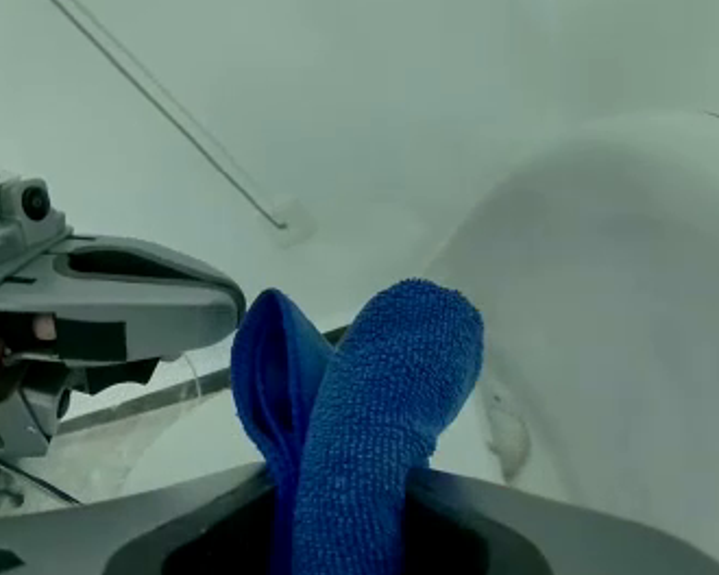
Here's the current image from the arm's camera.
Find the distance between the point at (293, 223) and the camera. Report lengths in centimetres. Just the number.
65.2
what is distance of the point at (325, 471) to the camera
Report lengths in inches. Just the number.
2.8
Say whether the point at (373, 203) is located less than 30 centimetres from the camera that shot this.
No.
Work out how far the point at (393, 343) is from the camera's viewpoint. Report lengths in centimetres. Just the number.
9.5
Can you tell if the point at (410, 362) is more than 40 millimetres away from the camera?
Yes.
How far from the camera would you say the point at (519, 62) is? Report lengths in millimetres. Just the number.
508
